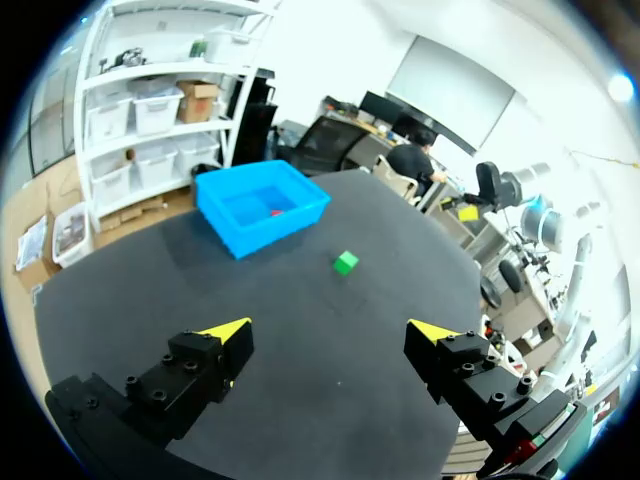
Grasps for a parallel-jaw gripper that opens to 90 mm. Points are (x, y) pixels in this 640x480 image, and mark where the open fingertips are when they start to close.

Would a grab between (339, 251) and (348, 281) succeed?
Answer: Yes

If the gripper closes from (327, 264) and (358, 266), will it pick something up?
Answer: Yes

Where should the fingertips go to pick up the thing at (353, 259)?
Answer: [[334, 257], [354, 273]]

